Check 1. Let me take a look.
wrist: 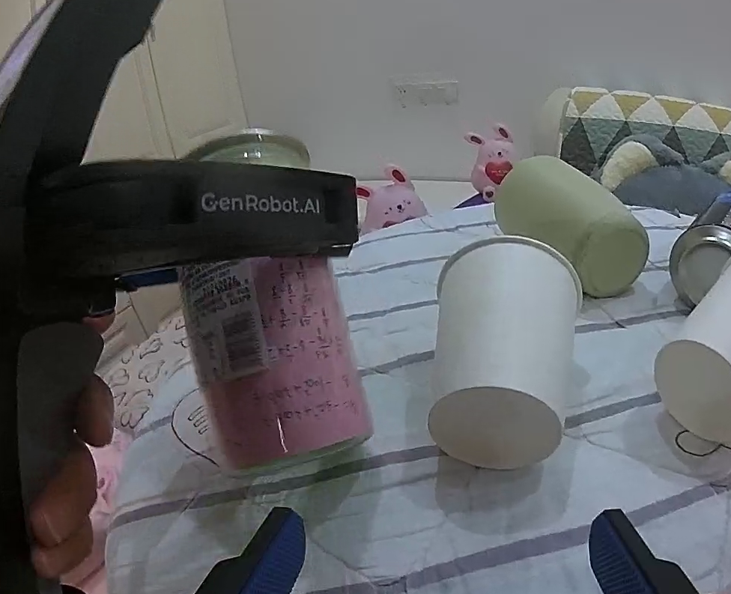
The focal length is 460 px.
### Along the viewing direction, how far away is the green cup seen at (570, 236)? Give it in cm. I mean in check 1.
26.6 centimetres

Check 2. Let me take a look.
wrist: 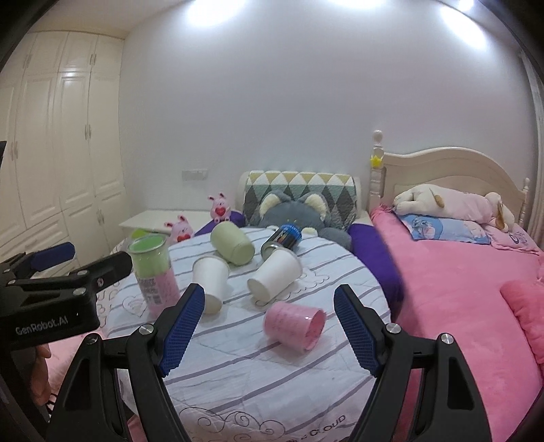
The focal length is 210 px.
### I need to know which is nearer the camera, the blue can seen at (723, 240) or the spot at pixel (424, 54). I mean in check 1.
the blue can seen at (723, 240)

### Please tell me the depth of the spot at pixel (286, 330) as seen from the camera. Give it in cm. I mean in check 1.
15.7 centimetres

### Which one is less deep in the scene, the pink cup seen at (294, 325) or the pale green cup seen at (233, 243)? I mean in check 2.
the pink cup

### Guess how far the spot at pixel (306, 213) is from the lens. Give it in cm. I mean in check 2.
105.8 centimetres

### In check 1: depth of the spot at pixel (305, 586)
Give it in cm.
14.4 centimetres

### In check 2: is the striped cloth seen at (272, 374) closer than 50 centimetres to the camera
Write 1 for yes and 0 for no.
1

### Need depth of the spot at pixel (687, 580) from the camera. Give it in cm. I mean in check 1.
6.2 centimetres

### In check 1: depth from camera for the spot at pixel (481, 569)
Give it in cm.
13.5 centimetres

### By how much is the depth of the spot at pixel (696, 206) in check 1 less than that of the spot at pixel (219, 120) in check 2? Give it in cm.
59.4 centimetres

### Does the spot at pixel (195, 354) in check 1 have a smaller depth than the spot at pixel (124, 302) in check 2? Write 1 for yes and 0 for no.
1

